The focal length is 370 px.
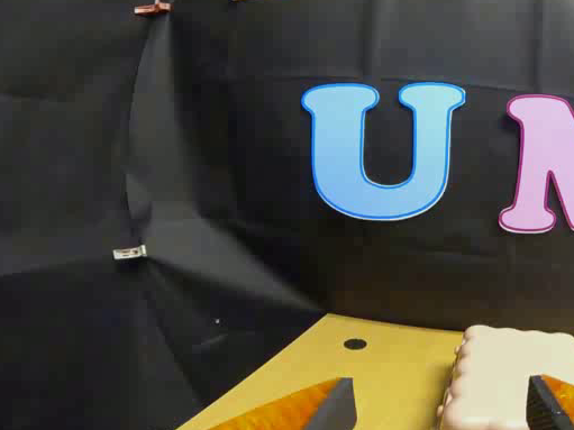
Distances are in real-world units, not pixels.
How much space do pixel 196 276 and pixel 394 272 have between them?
0.51 meters

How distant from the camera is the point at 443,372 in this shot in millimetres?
633

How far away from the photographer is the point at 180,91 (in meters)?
0.90

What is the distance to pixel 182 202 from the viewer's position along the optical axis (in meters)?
0.94

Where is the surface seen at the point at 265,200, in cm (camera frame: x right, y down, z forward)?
(-5.3, -3.9, 88.0)

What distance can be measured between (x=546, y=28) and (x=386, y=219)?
582 mm

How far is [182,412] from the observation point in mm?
800

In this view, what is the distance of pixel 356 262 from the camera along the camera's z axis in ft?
2.69

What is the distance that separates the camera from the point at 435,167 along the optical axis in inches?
25.82

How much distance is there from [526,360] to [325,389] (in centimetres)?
46.9

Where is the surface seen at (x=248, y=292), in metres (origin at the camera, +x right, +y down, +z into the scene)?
(-0.116, 0.233, 0.974)

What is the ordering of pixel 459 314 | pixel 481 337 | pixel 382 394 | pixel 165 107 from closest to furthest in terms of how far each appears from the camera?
1. pixel 481 337
2. pixel 382 394
3. pixel 459 314
4. pixel 165 107

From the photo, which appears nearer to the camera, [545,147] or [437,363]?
[545,147]

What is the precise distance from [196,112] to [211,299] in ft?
1.78

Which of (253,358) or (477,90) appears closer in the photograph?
(477,90)

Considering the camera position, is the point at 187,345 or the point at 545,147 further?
the point at 187,345

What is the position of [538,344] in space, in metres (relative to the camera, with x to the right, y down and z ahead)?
(0.396, 0.257, 0.454)

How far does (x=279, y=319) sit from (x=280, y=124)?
0.59m

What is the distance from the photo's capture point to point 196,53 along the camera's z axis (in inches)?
34.30

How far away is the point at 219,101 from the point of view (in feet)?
2.88

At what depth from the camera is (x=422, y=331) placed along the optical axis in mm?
816

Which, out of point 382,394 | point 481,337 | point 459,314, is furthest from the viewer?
point 459,314

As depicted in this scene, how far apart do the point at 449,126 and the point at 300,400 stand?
652mm
